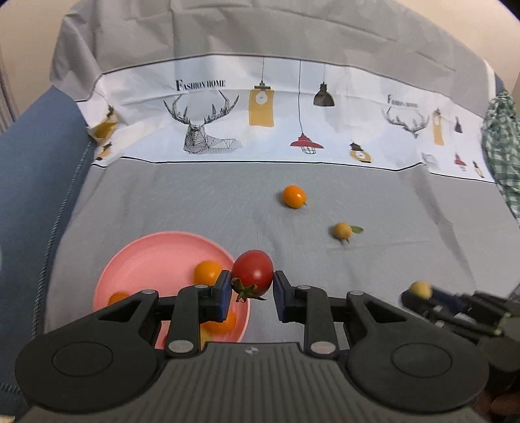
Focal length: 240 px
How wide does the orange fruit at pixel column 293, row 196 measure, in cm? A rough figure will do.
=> 4 centimetres
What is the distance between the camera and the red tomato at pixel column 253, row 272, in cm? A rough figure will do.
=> 14 centimetres
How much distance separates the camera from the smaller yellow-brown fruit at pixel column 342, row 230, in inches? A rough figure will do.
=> 15 inches
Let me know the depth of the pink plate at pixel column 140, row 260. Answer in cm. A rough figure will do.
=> 30 centimetres
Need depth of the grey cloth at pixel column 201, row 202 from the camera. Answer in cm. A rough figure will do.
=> 40 centimetres
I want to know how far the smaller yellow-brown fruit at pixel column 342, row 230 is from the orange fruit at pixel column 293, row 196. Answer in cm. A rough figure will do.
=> 10 centimetres
